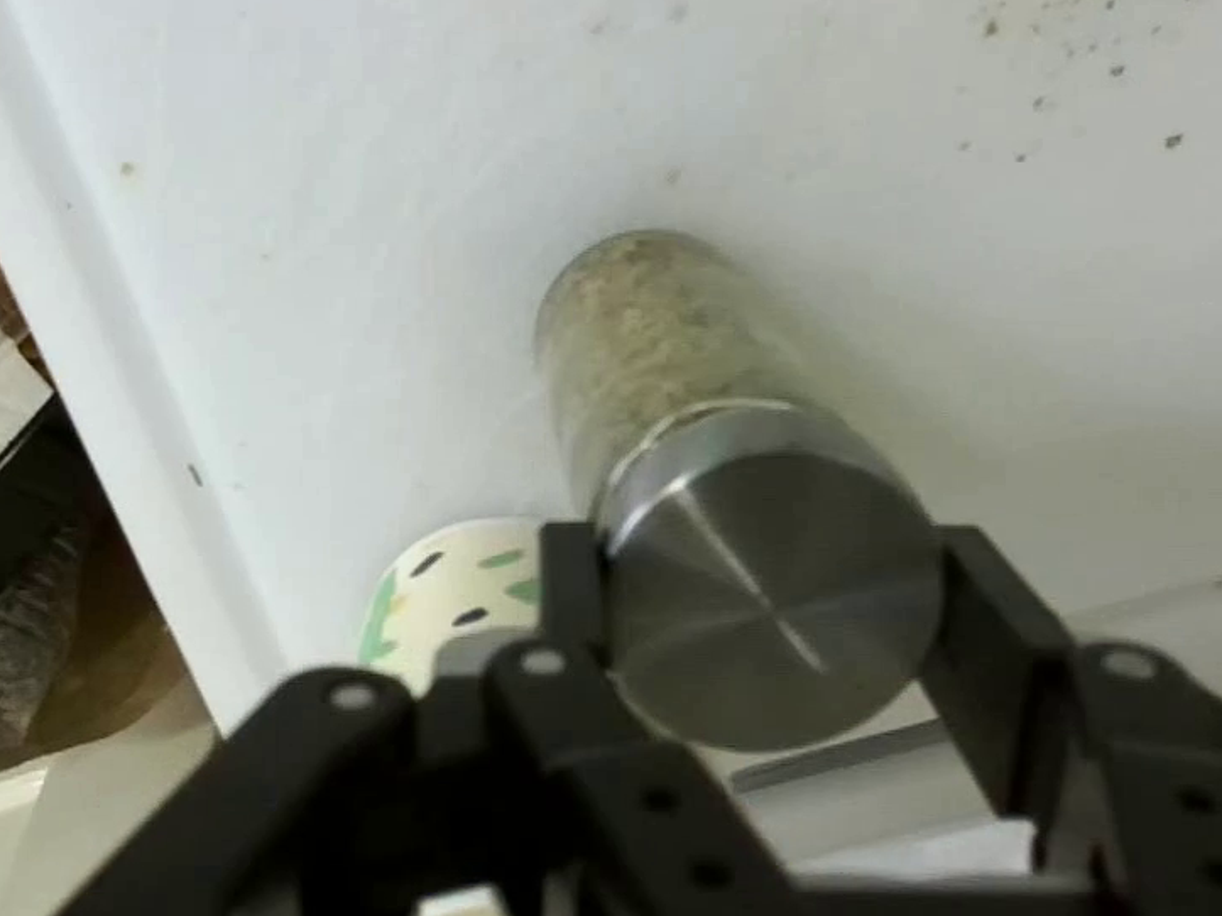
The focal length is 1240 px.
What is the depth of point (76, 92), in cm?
21.4
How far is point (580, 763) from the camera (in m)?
0.101
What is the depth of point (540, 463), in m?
0.255
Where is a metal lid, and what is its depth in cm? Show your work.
Pixel: (769, 538)
Edges: (763, 414), (784, 747)
Apparent span = √((784 - 763)² + (747 - 414)²) = 334 px
Actual span ≈ 4.2 cm
Distance from the camera = focal length × actual span / apparent span = 1240 × 4.2 / 334 = 15.6 cm
